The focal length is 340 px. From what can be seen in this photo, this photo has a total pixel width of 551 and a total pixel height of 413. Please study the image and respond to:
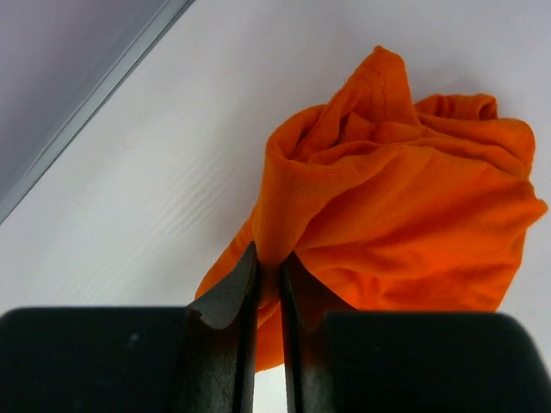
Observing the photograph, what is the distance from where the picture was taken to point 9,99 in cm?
21.7

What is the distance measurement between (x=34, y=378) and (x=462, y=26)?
25.0 cm

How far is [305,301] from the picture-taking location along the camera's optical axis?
8.4 centimetres

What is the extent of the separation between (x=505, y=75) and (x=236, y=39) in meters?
0.169

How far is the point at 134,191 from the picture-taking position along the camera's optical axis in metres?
0.250

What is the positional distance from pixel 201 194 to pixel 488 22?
0.211 meters

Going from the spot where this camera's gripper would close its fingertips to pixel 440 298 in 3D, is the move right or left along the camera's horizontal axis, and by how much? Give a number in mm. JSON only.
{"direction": "right", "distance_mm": 92}

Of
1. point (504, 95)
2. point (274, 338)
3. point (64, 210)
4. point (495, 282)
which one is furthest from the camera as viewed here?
point (64, 210)

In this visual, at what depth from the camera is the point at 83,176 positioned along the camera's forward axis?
9.88 inches

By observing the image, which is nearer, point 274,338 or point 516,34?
point 274,338

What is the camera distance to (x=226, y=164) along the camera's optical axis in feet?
0.779

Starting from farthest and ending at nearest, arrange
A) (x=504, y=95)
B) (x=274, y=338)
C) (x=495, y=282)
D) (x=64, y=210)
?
(x=64, y=210) > (x=504, y=95) > (x=495, y=282) > (x=274, y=338)

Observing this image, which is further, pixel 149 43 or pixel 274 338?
pixel 149 43

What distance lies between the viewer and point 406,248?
16.8cm

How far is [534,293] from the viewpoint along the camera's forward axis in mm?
240

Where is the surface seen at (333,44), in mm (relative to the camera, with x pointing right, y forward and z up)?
(36, 210, 103)

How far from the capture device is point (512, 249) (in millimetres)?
183

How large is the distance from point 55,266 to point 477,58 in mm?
342

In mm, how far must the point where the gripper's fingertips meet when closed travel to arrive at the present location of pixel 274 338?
47

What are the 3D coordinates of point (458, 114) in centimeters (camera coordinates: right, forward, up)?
(10.5, 19.4, 5.4)

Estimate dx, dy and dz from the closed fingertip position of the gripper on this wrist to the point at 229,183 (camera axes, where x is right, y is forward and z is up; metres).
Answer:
(-0.030, 0.092, 0.036)

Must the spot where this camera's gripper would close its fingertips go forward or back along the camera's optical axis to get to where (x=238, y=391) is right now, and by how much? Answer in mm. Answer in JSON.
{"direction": "back", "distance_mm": 84}

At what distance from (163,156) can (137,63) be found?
64mm

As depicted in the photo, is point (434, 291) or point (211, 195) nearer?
point (434, 291)

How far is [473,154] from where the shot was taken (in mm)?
172

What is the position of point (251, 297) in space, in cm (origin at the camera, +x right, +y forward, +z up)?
(-0.6, 8.7, -2.3)

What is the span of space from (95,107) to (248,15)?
0.124m
